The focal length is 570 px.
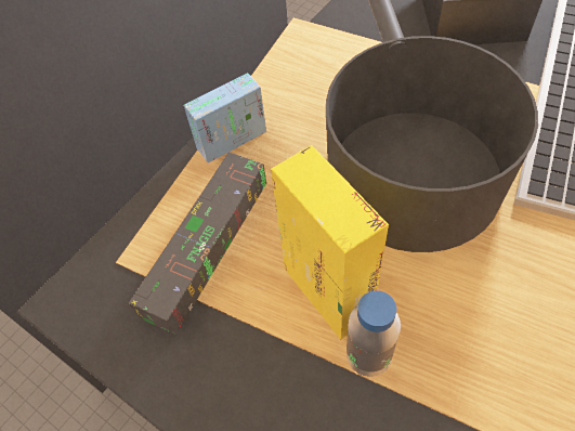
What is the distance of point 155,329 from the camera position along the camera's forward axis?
22.23 inches

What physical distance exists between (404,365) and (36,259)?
0.717m

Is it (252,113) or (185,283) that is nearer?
(185,283)

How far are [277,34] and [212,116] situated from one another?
741 mm

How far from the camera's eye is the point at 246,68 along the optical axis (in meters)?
1.251

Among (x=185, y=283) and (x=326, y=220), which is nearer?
(x=326, y=220)

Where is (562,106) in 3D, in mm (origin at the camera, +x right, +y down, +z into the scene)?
(323, -128, 666)

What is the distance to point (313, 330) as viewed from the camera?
21.69 inches

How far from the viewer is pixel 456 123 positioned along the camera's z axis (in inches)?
26.55

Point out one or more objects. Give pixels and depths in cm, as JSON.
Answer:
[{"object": "bottle", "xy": [373, 334], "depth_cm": 45.0}, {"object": "box", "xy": [327, 236], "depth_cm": 41.2}, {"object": "pot", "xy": [427, 130], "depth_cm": 67.2}]

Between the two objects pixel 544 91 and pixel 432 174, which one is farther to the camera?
pixel 544 91

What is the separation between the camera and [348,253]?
0.403 metres

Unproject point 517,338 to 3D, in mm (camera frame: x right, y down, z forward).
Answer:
(216, 116, 535)

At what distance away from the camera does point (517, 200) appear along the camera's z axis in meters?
0.605

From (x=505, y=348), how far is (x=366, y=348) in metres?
0.155

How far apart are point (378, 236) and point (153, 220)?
0.307 meters

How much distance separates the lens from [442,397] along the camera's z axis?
510 millimetres

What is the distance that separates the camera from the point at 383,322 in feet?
1.434
